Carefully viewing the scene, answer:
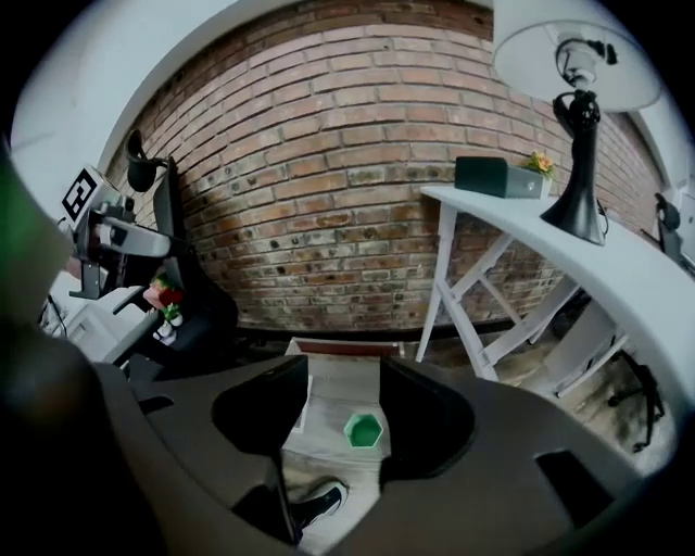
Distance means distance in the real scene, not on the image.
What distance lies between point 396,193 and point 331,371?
0.559 meters

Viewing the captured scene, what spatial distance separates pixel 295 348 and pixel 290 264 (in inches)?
12.70

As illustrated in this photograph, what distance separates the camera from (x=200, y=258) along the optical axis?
0.676 meters

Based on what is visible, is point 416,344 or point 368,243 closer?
point 368,243

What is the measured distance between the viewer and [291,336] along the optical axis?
2.980 ft

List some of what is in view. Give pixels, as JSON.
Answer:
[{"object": "white rectangular table", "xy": [608, 261]}, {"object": "dark green rectangular box", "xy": [497, 177]}, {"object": "small green hexagonal plastic cup", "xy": [365, 431]}]

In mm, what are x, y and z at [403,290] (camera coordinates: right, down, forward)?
(241, 55, 655)

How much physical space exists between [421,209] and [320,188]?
0.321m

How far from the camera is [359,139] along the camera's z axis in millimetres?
381

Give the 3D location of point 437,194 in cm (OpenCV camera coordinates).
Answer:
(20.4, -18.2, 31.5)

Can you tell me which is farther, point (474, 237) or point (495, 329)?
point (495, 329)

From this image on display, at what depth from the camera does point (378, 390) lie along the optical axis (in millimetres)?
371

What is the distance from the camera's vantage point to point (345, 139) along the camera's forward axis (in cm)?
38.5

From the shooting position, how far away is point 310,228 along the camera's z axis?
0.547 m

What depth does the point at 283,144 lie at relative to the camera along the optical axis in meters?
0.401

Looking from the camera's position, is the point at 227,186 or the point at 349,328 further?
the point at 349,328

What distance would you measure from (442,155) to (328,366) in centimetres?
70.3

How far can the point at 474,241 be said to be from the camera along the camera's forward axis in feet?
1.642
